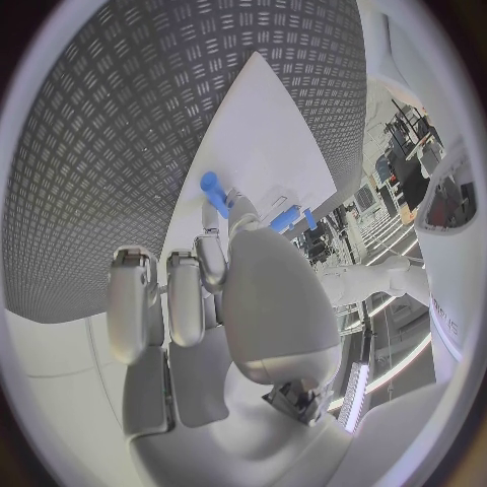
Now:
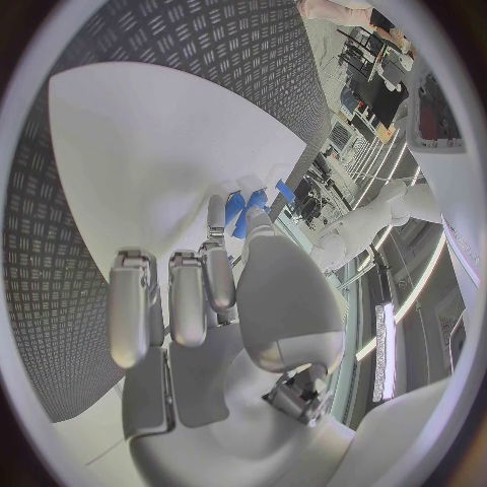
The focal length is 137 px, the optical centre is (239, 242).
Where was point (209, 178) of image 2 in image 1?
[276, 177]
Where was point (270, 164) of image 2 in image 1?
[308, 191]
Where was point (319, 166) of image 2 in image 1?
[338, 216]
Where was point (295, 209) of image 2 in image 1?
[304, 245]
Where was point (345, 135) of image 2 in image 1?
[369, 200]
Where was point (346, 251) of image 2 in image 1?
[343, 294]
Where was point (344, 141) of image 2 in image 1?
[367, 205]
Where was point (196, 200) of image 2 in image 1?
[262, 186]
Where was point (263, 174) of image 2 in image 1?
[299, 193]
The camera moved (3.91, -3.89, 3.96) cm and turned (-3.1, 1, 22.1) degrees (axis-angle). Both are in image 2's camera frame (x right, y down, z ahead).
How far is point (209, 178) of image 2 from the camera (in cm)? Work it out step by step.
Same point in image 1: (276, 177)
Lens distortion: too large to triangulate
Depth: about 11.2 cm
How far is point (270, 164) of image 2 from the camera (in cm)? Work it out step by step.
Same point in image 1: (308, 191)
Lens distortion: too large to triangulate
Depth: about 19.0 cm
